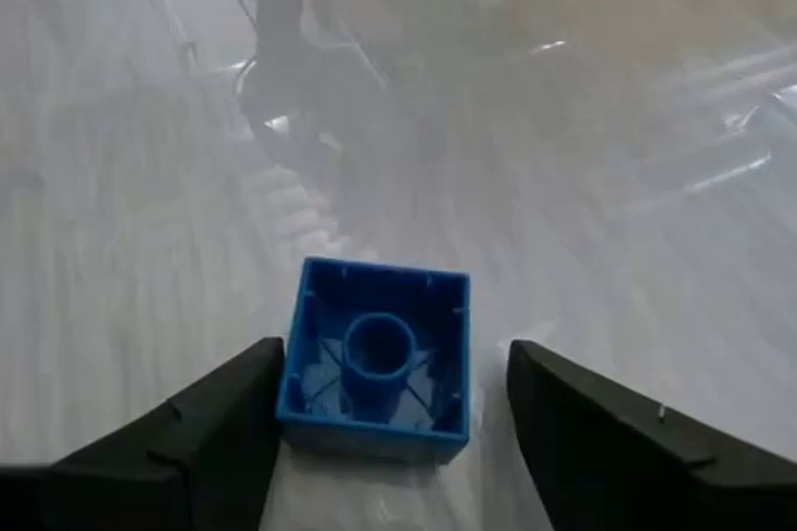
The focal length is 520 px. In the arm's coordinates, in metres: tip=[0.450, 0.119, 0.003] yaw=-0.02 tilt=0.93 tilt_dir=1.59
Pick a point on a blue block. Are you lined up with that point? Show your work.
Blue block: at (373, 386)
Going straight down, the gripper lands at: (399, 365)
Gap right in the picture: about -0.006 m
Gap up in the picture: about -0.009 m
Picture right, in the arm's axes = (cos(yaw), sin(yaw)) = (cos(-0.02), sin(-0.02)) = (1.000, -0.020)
Picture up, in the arm's axes = (-sin(yaw), cos(yaw)) = (0.020, 1.000)
Move = gap right * picture right + gap up * picture up = -0.006 * (1.000, -0.020) + (-0.009) * (0.020, 1.000) = (-0.006, -0.009) m
Goal = tip + move = (0.450, 0.119) + (-0.006, -0.009) = (0.444, 0.110) m
Length of the move = sqrt((-0.006)^2 + (-0.009)^2) = 0.011 m
Lined up (within 0.02 m)? 0.011 < 0.02, so yes
